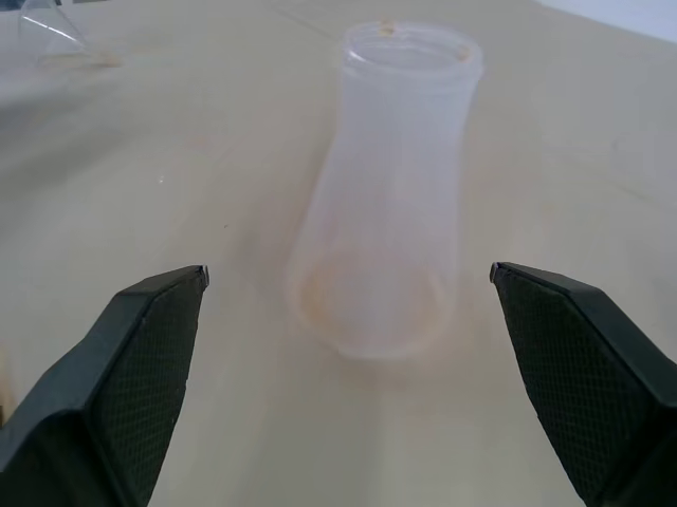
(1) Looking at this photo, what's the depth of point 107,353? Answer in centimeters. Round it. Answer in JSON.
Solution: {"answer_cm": 6}
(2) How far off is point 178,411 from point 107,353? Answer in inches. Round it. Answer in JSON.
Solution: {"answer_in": 1}
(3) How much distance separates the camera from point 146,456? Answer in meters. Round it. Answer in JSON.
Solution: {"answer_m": 0.07}
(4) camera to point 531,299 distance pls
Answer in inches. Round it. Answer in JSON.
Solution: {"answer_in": 3}
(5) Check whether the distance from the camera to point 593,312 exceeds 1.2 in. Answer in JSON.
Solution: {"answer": true}
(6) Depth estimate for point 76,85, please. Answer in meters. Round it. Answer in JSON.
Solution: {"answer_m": 0.39}
